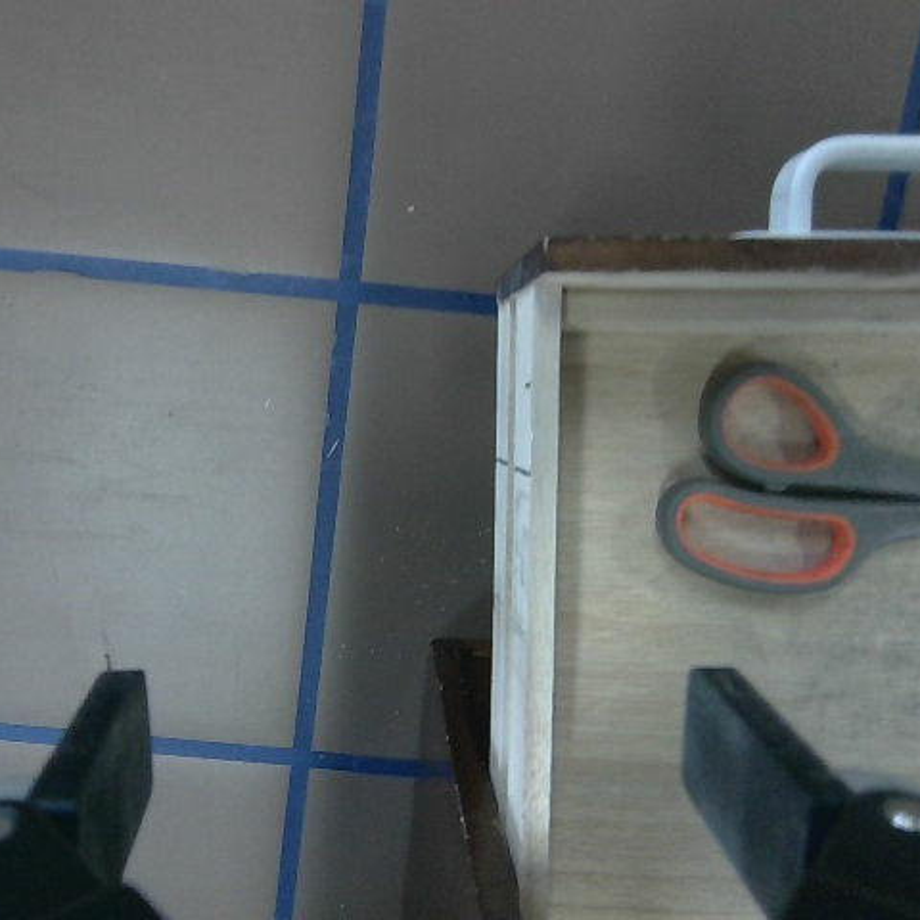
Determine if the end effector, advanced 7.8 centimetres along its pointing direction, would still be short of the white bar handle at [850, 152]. Yes
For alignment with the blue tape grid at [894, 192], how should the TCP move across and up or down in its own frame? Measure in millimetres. 224 millimetres to the right; 105 millimetres up
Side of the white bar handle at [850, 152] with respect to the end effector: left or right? Right
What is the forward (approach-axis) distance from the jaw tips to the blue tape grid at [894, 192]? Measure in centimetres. 27.2 centimetres
